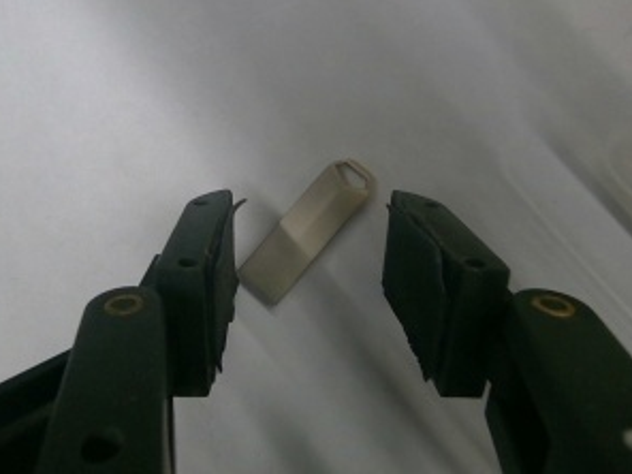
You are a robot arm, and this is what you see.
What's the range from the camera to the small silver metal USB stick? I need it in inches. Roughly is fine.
Approx. 4 in
